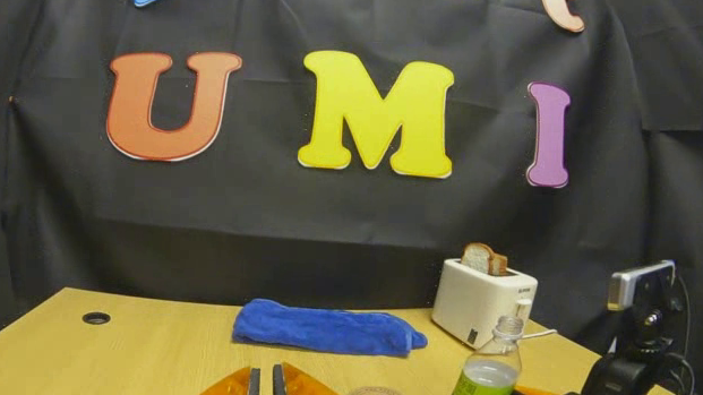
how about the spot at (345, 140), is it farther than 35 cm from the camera yes
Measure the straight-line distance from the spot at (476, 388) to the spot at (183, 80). 78.5 cm
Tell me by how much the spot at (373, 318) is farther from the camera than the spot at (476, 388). 37.9 cm
